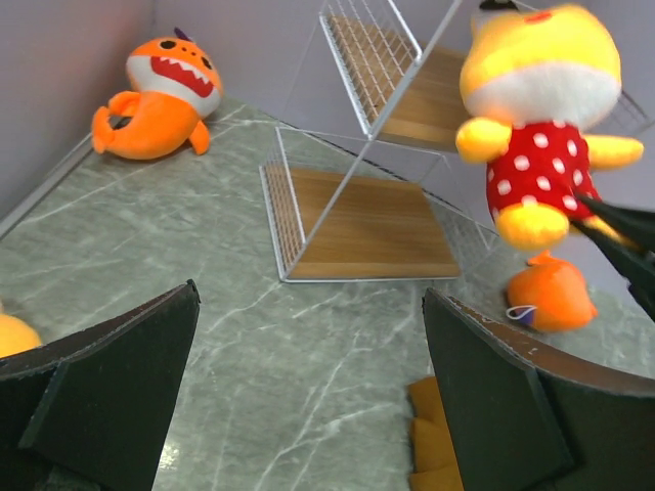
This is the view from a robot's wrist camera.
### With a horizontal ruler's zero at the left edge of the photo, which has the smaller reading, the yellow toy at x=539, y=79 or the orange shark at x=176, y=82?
the orange shark

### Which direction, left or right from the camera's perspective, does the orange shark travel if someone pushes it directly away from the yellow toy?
left

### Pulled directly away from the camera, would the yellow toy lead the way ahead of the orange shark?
no

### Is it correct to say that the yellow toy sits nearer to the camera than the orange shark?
yes

